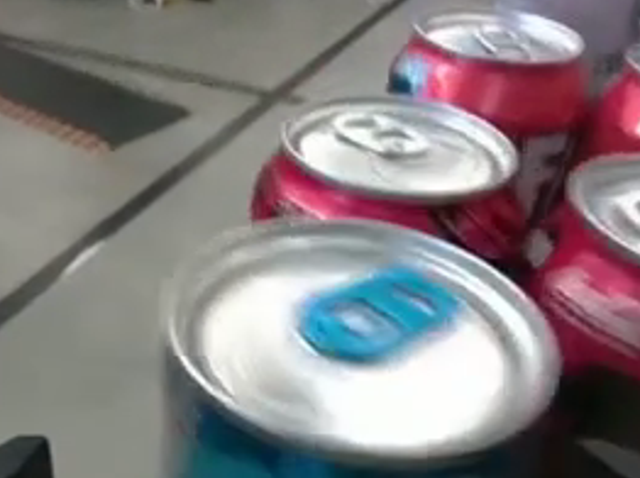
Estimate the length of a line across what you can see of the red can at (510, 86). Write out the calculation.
True size ≈ 6.1 cm
Edges: (432, 16), (570, 140)
Size in pixels = √((570 - 432)² + (140 - 16)²) = 186 px
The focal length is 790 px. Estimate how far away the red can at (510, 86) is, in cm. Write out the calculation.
Depth = focal length × true size / size in pixels = 790 × 6.1 / 186 = 25.9 cm
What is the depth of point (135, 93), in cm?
293.6
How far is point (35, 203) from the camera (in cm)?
229.3
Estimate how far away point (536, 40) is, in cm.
25.0
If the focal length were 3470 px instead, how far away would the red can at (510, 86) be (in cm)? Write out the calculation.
Depth = focal length × true size / size in pixels = 3470 × 6.1 / 186 = 113.8 cm
